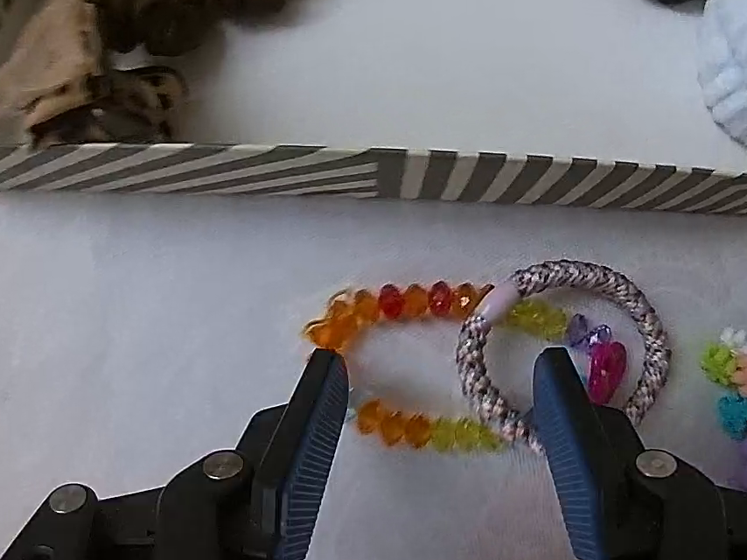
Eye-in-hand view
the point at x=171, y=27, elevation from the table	0.8 in
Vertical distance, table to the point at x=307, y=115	0.0 in
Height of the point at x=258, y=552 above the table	2.7 in
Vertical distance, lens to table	5.7 in
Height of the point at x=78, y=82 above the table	1.8 in
